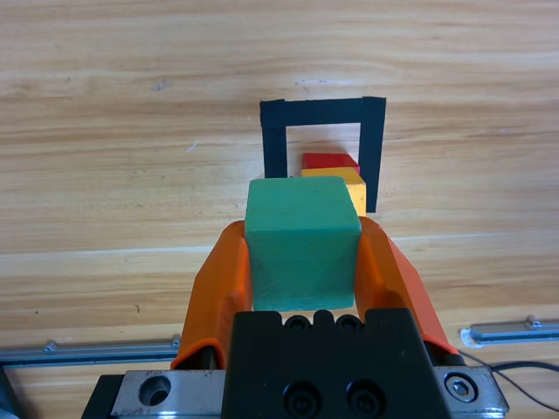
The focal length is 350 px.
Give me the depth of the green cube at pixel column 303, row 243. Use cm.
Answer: About 12.4 cm
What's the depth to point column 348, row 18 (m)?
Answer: About 0.254 m
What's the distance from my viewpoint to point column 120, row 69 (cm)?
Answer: About 26.3 cm
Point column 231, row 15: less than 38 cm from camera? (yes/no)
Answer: Yes
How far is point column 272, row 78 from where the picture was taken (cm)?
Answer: About 26.9 cm
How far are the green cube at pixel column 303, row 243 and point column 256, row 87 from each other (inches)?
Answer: About 7.3 in
